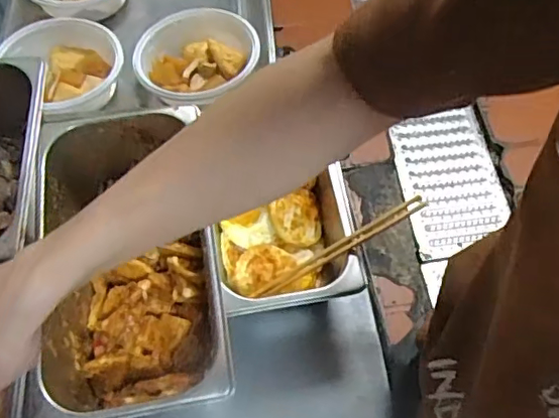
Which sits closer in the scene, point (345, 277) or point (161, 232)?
point (161, 232)

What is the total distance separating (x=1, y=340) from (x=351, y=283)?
1.094 ft

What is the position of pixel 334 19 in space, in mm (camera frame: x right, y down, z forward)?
(194, -669, 2011)

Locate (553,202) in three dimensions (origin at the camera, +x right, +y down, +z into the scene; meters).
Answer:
(0.130, -0.003, 0.269)

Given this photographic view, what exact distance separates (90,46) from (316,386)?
58.3 cm

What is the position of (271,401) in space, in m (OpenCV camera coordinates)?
(-0.008, 0.205, 0.604)

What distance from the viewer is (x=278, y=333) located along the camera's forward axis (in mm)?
654

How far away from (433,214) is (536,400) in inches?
55.36

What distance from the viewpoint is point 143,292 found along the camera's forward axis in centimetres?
62.3

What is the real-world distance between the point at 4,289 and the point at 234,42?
1.812 feet

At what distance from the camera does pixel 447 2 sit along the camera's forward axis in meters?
0.281

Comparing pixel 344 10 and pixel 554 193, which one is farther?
pixel 344 10

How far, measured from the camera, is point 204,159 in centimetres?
35.4

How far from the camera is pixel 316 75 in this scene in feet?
1.136

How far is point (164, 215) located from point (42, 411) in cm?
24.0

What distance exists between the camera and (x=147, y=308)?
621mm

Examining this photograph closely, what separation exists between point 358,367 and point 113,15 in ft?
2.189

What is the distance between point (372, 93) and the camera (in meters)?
0.329

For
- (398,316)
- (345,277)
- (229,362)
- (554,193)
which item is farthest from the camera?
(398,316)

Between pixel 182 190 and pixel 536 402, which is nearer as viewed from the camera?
pixel 536 402

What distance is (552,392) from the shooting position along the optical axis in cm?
27.1

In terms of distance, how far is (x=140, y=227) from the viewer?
37.1cm

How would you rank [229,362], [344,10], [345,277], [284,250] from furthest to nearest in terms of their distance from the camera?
[344,10] > [284,250] > [345,277] > [229,362]
